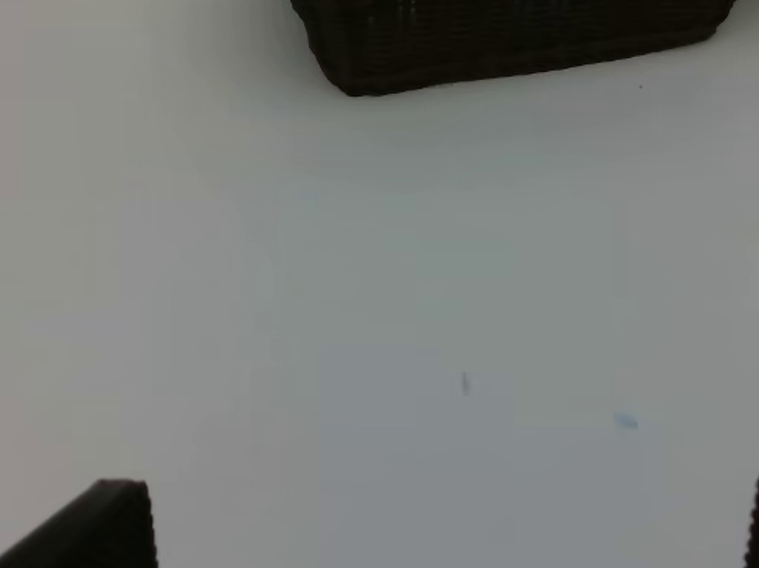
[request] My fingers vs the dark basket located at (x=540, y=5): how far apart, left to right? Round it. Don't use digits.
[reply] six centimetres to the right
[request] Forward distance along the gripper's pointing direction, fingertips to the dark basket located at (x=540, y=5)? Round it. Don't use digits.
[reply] thirty-eight centimetres
